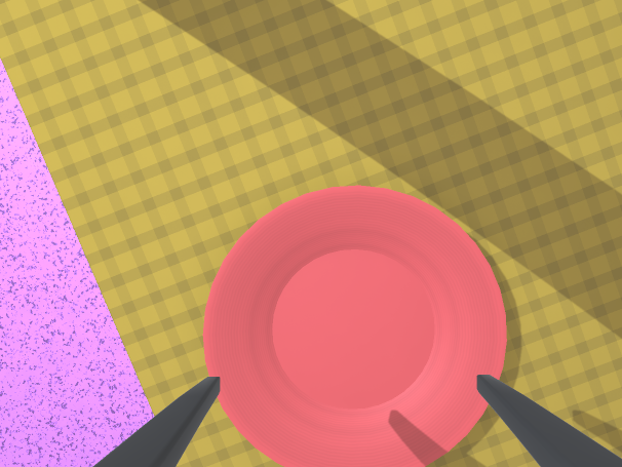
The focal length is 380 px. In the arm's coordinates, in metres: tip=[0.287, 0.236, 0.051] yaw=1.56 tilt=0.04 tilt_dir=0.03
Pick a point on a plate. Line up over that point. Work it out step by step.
Plate: pixel (354, 331)
Where the gripper would land: (340, 314)
Error right in the image ≈ 0.008 m
Error up in the image ≈ -0.010 m
Image right, in the arm's axes = (cos(yaw), sin(yaw)) = (cos(1.56), sin(1.56)) = (0.011, 1.000)
Image up, in the arm's axes = (-sin(yaw), cos(yaw)) = (-1.000, 0.011)
Move = error right × image right + error up × image up = 0.008 × (0.011, 1.000) + (-0.010) × (-1.000, 0.011) = (0.010, 0.008) m
New position = tip + move = (0.287, 0.236) + (0.010, 0.008) = (0.297, 0.244) m
Length of the move = √(0.010² + 0.008²) = 0.013 m
Lined up already (within 0.02 m)? 0.013 < 0.02, so yes
